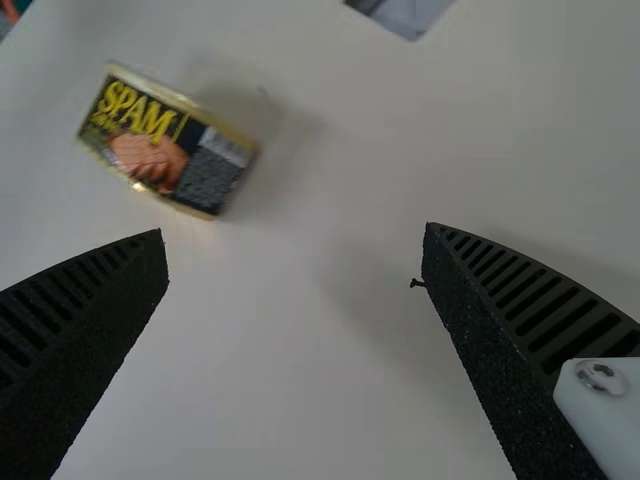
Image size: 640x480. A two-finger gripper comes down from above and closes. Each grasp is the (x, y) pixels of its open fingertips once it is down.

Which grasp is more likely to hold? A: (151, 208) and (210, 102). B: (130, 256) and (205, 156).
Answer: A

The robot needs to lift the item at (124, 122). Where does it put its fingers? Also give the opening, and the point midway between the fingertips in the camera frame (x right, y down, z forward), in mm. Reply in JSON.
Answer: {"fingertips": [[138, 204], [203, 93]], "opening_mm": 74, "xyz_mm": [-86, -52, 223]}

